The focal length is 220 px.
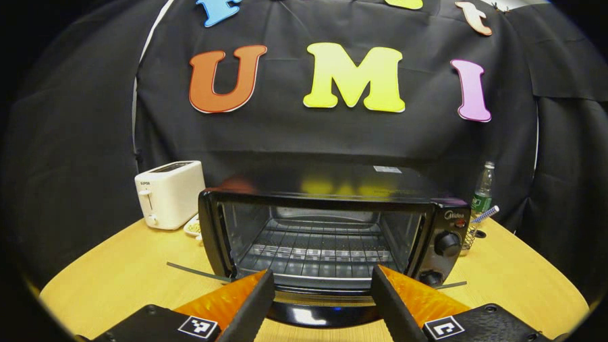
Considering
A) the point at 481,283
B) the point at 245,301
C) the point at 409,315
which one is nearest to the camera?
the point at 409,315

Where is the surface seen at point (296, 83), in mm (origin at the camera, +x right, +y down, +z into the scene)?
(-29, -314, 630)

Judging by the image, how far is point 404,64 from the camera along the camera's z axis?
59.3 cm

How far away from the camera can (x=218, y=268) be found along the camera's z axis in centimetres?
25.2

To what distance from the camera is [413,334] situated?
0.183 ft

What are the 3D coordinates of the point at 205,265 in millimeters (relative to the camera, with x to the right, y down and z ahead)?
(-184, 187, 326)

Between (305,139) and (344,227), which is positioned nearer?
(344,227)

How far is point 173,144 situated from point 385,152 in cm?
73.6

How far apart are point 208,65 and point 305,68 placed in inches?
13.90

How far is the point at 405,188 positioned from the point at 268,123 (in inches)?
20.26

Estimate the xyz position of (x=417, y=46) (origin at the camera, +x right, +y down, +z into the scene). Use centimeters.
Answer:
(38.7, -52.9, 57.6)

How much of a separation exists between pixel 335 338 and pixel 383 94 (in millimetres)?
698

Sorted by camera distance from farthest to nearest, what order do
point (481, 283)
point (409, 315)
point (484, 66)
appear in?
1. point (484, 66)
2. point (481, 283)
3. point (409, 315)

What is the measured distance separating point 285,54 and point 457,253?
2.440 feet

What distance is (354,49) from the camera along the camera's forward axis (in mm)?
606

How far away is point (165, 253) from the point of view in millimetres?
340

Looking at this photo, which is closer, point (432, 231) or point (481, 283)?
point (432, 231)

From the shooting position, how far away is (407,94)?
599 mm

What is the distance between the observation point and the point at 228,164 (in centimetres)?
68.9

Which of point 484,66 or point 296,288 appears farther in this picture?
point 484,66

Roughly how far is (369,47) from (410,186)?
621mm

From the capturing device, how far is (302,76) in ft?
2.05

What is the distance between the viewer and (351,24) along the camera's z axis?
1.940ft
